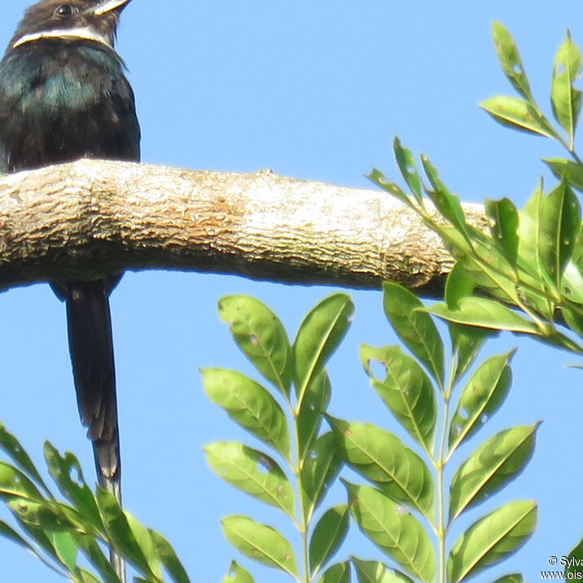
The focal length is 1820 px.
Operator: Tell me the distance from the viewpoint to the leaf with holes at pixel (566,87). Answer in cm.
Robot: 67.4
